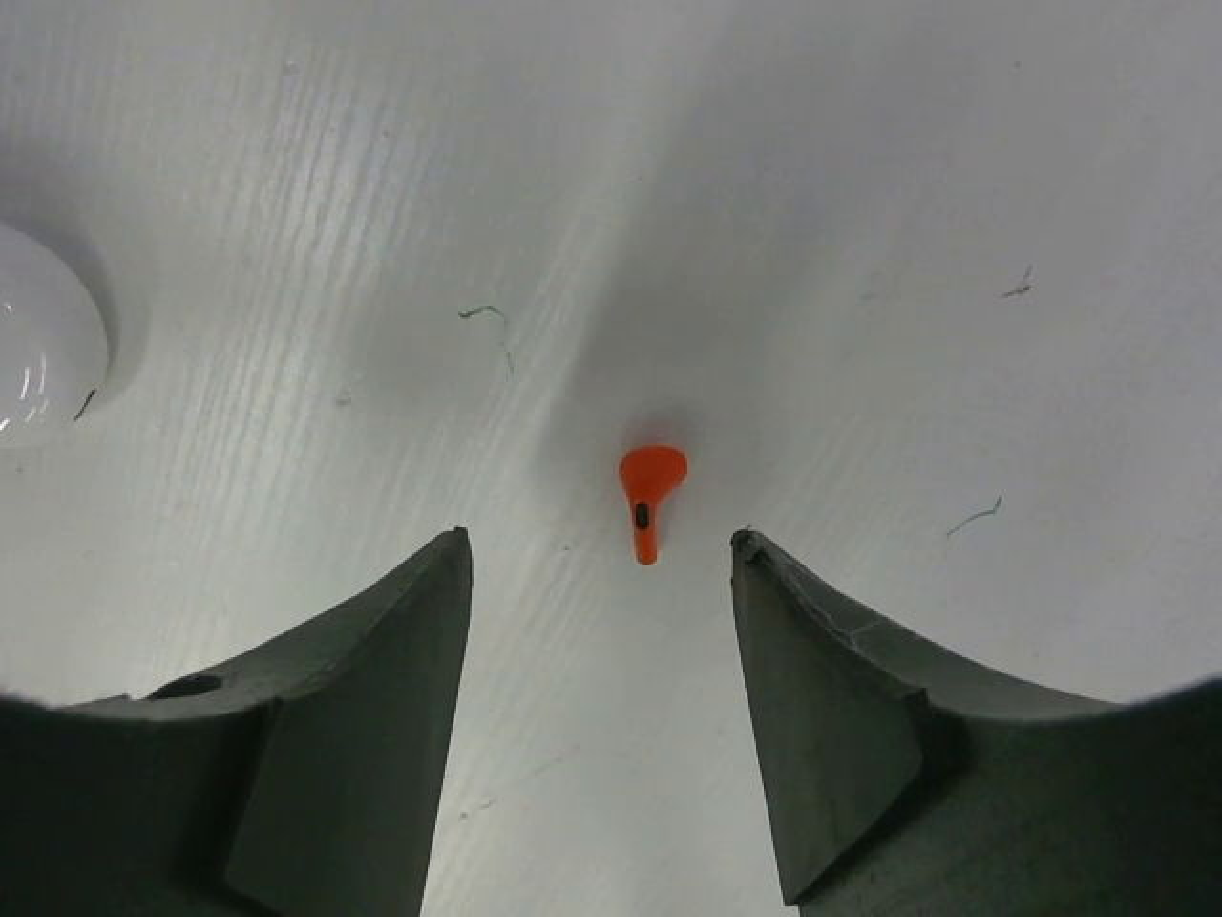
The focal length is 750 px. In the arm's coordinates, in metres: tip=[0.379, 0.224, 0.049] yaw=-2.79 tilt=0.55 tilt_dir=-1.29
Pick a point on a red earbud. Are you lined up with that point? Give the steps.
Red earbud: at (650, 497)
Going straight down, the gripper lands at: (596, 477)
Offset right in the image ≈ 0.013 m
Offset up in the image ≈ 0.000 m
Image right, in the arm's axes = (cos(yaw), sin(yaw)) = (cos(-2.79), sin(-2.79)) = (-0.939, -0.344)
Image up, in the arm's axes = (-sin(yaw), cos(yaw)) = (0.344, -0.939)
Move = offset right × image right + offset up × image up = 0.013 × (-0.939, -0.344) + 0.000 × (0.344, -0.939) = (-0.012, -0.004) m
Target = tip + move = (0.379, 0.224) + (-0.012, -0.004) = (0.367, 0.220) m
Length of the move = √((-0.012)² + (-0.004)²) = 0.013 m
Lined up (within 0.02 m)? 0.013 < 0.02, so yes
